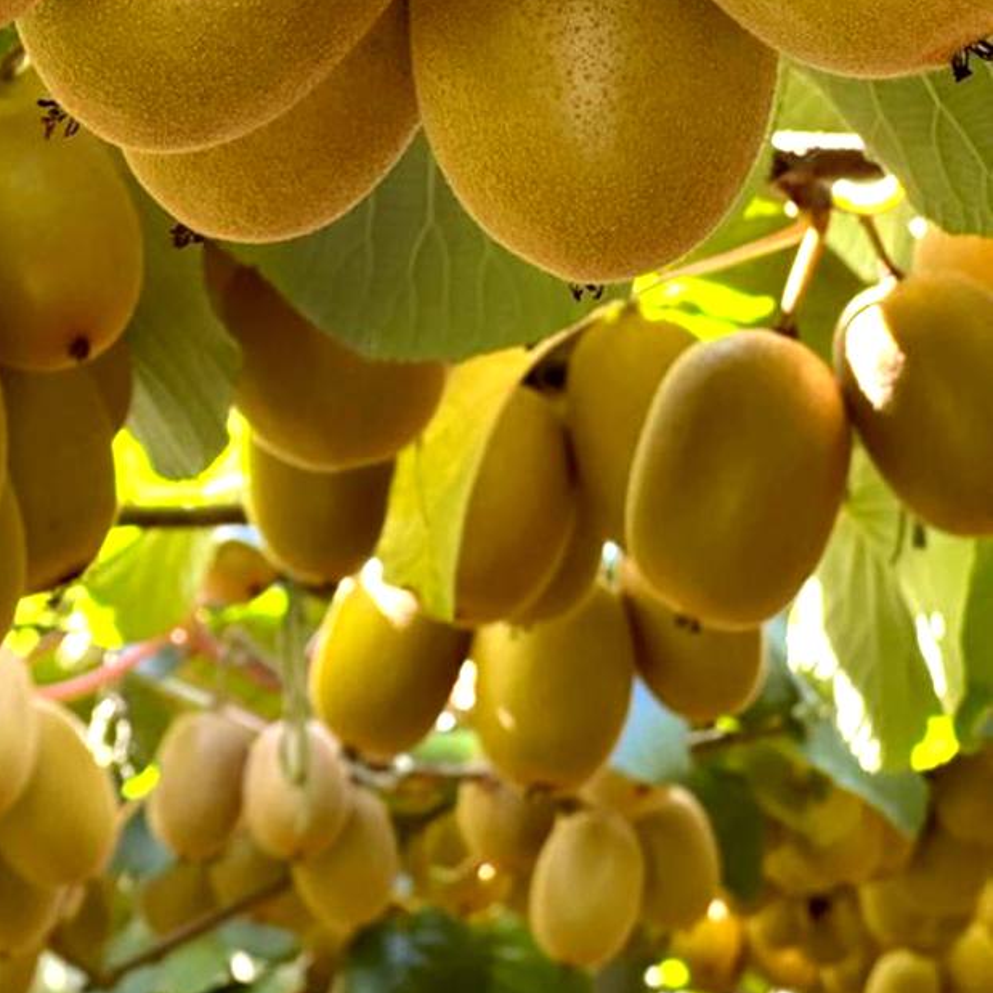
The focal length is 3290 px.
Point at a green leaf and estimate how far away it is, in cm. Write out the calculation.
Pixel: (414, 276)
Endpoints: (238, 247), (613, 295)
Apparent span = √((613 − 238)² + (295 − 247)²) = 378 px
Physical span ≈ 7.1 cm
Depth = focal length × physical span ÷ apparent span = 3290 × 7.1 ÷ 378 = 61.8 cm
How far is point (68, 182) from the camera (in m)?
0.563
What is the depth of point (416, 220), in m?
0.603
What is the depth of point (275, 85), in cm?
40.4
